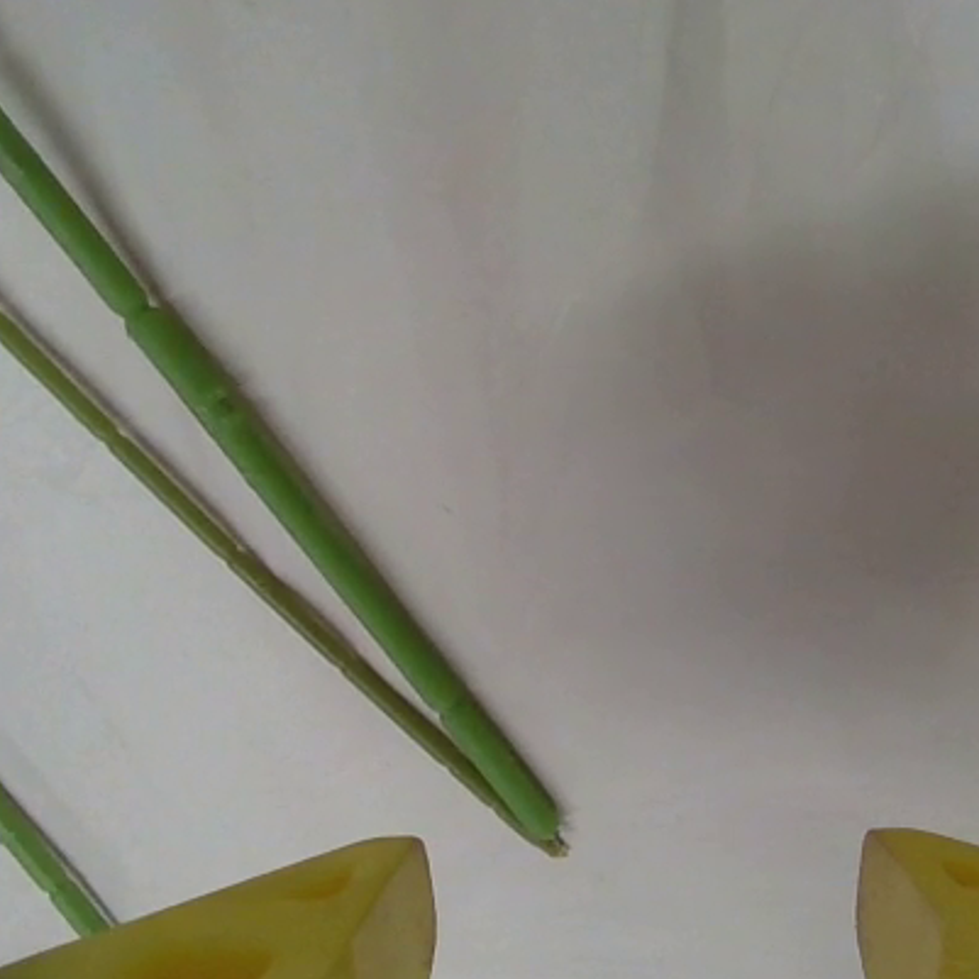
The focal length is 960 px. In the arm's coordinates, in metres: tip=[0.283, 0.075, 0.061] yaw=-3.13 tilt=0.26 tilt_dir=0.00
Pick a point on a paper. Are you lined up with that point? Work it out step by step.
Paper: pixel (875, 369)
Where the gripper would land: (731, 614)
Gap right in the picture ≈ 0.017 m
Gap up in the picture ≈ 0.038 m
Picture right, in the arm's axes = (cos(yaw), sin(yaw)) = (cos(-3.13), sin(-3.13)) = (-1.000, -0.012)
Picture up, in the arm's axes = (-sin(yaw), cos(yaw)) = (0.012, -1.000)
Move = gap right · picture right + gap up · picture up = 0.017 · (-1.000, -0.012) + 0.038 · (0.012, -1.000) = (-0.017, -0.038) m
Goal = tip + move = (0.283, 0.075) + (-0.017, -0.038) = (0.266, 0.037) m
Length of the move = √((-0.017)² + (-0.038)²) = 0.042 m
Lined up (within 0.02 m)? 0.042 ≥ 0.02, so no
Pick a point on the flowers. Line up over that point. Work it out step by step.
Flowers: pixel (216, 399)
Where the gripper would land: (731, 614)
Gap right in the picture ≈ -0.077 m
Gap up in the picture ≈ 0.029 m
Picture right, in the arm's axes = (cos(yaw), sin(yaw)) = (cos(-3.13), sin(-3.13)) = (-1.000, -0.012)
Picture up, in the arm's axes = (-sin(yaw), cos(yaw)) = (0.012, -1.000)
Move = gap right · picture right + gap up · picture up = -0.077 · (-1.000, -0.012) + 0.029 · (0.012, -1.000) = (0.077, -0.028) m
Goal = tip + move = (0.283, 0.075) + (0.077, -0.028) = (0.360, 0.047) m
Length of the move = √(0.077² + (-0.028)²) = 0.082 m
Lined up already (within 0.02 m)? 0.082 ≥ 0.02, so no
